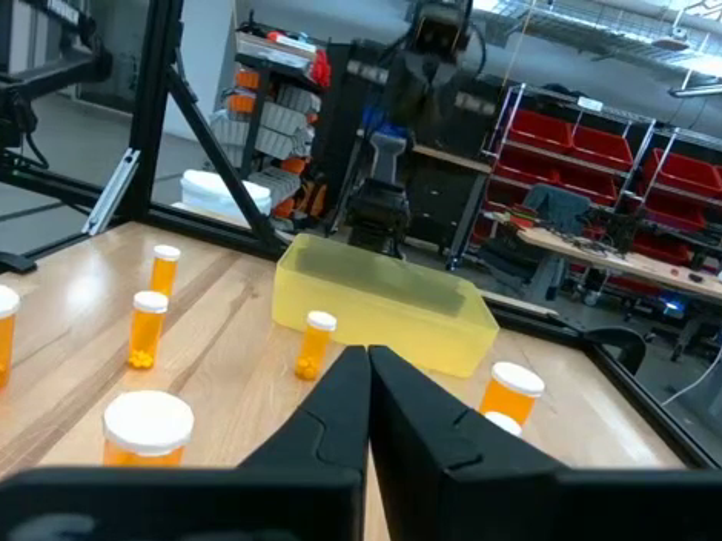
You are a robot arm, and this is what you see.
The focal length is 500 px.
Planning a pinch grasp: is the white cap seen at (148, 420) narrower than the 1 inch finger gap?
No
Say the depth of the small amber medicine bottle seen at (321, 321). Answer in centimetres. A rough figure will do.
45 centimetres
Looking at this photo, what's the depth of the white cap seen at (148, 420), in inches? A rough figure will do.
10 inches
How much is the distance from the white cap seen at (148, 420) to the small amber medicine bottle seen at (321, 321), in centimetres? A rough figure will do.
21 centimetres
